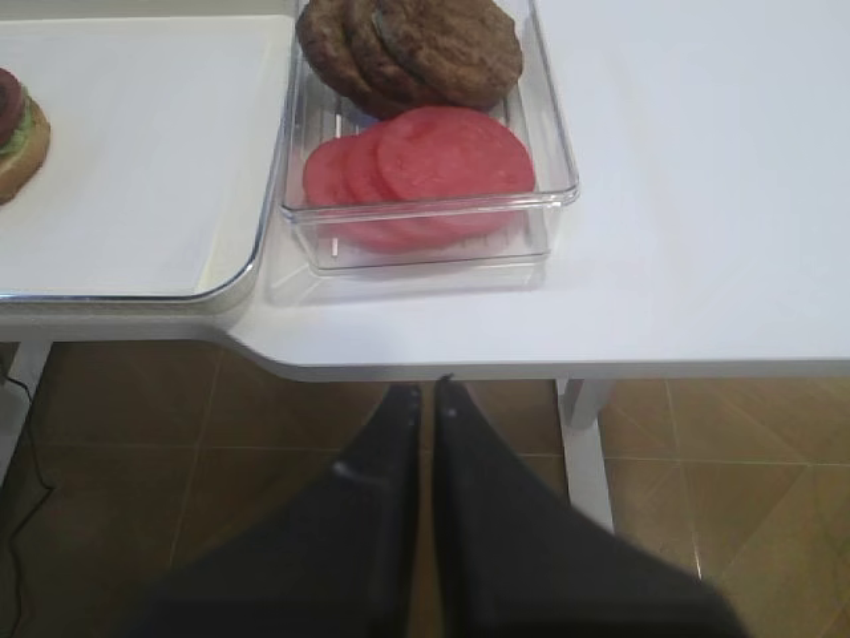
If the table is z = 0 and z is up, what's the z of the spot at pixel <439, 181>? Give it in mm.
roughly 28 millimetres

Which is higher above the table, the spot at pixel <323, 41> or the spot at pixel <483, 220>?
the spot at pixel <323, 41>

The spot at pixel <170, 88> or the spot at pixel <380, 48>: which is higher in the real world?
the spot at pixel <380, 48>

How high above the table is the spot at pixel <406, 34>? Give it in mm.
roughly 59 millimetres

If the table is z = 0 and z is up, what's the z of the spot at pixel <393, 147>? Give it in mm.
roughly 31 millimetres

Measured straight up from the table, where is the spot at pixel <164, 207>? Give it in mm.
roughly 0 millimetres

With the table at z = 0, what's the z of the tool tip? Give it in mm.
roughly 147 millimetres

